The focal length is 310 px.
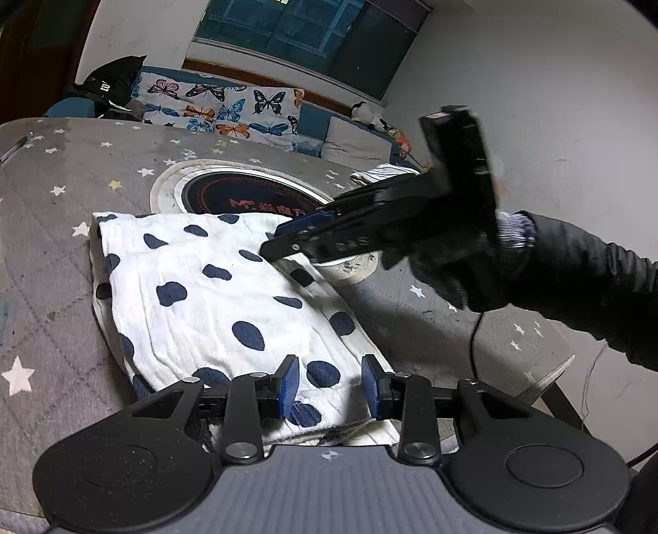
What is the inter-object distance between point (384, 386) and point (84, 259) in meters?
0.242

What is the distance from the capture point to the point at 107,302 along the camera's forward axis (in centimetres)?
16.4

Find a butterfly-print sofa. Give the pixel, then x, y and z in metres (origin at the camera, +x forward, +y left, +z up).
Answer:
[230,111], at (1.617, 0.639, 1.107)

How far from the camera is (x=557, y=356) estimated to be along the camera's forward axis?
43.5 cm

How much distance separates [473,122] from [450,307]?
0.285m

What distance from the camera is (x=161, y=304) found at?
0.147 m

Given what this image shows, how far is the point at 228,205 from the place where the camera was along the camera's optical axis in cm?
35.5

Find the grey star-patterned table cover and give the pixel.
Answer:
(54, 230)

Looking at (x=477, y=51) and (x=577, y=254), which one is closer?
(x=577, y=254)

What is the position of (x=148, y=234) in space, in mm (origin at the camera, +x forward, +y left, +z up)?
(192, 134, 38)

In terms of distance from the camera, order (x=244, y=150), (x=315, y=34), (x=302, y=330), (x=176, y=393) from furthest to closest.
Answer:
(x=315, y=34) > (x=244, y=150) > (x=302, y=330) > (x=176, y=393)

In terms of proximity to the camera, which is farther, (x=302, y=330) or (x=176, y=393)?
(x=302, y=330)

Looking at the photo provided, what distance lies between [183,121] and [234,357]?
1849mm

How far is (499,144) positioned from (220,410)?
2.438 meters

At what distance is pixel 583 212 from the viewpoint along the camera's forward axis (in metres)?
1.361

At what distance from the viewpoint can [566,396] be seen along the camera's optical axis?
135.2cm

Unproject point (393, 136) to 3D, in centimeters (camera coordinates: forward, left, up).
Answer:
(245.6, -54.3, 135.1)

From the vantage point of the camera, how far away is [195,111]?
1.486 meters

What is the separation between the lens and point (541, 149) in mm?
1574
